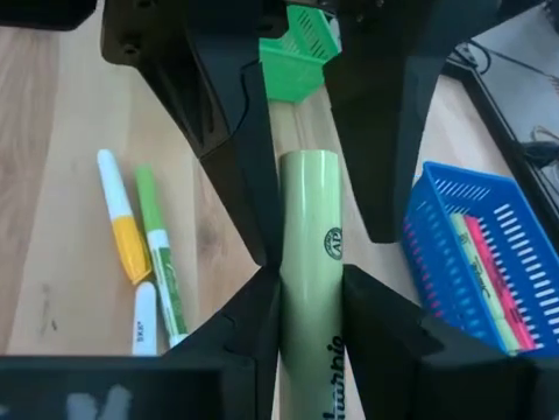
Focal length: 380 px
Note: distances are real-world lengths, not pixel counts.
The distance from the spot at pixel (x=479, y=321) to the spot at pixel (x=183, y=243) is 189 millimeters.
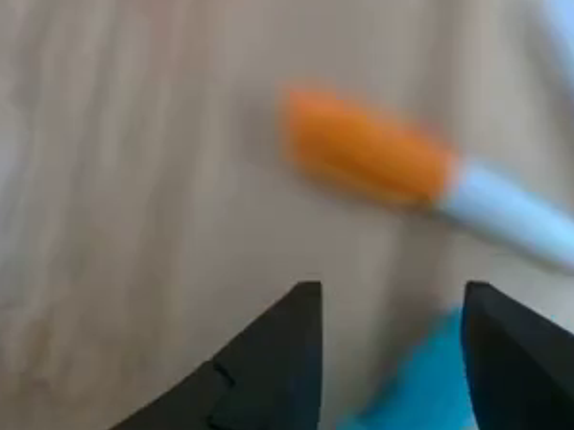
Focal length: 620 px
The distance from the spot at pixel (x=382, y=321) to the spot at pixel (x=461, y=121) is 48 millimeters.
